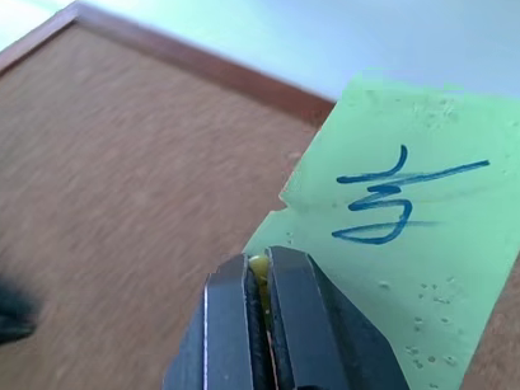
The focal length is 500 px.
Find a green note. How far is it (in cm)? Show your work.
Position in the image: (413, 195)
Edges: (296, 168), (512, 263)
Size in pixels = sqrt((512 - 296)**2 + (263 - 168)**2) = 236 px
Physical size ~ 5.7 cm
Distance from the camera = focal length * physical size / size in pixels = 500 * 5.7 / 236 = 12.1 cm
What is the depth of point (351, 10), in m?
0.324
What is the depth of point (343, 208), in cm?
12.0
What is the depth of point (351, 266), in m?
0.113
